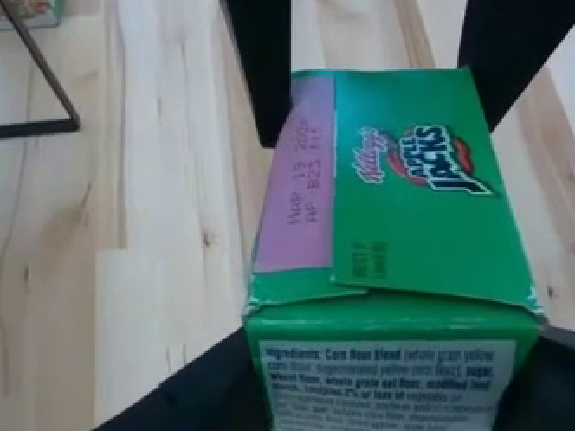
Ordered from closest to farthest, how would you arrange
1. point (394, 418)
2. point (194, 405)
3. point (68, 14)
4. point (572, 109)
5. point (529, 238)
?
point (194, 405) < point (394, 418) < point (529, 238) < point (572, 109) < point (68, 14)

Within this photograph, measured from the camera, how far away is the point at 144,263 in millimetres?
376

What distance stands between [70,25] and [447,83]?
1.418ft

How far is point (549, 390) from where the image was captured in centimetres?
7.5

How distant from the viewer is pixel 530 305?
78 mm

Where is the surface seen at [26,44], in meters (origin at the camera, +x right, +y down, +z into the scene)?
(-0.155, -0.102, 0.349)

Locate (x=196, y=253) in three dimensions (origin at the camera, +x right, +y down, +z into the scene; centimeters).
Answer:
(-6.0, 2.6, 37.9)

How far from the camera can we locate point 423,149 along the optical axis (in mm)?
104

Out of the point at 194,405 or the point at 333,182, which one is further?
the point at 333,182

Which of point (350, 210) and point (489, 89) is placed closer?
point (350, 210)

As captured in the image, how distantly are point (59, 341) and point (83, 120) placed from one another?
16.9cm

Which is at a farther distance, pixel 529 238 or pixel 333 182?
pixel 529 238

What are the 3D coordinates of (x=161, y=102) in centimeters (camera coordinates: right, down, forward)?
(-9.4, -8.5, 43.7)

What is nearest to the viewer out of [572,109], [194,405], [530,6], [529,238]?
[194,405]

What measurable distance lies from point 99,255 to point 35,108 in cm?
13.6

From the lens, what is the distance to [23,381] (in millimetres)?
342

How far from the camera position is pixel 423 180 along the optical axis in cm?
9.8

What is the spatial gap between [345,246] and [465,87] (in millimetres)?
54

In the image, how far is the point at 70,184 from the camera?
1.329 ft

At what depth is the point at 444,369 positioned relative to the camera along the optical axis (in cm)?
8.4

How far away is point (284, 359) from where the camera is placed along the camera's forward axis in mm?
84

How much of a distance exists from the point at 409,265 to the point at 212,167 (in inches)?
13.23

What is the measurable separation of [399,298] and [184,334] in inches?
11.43
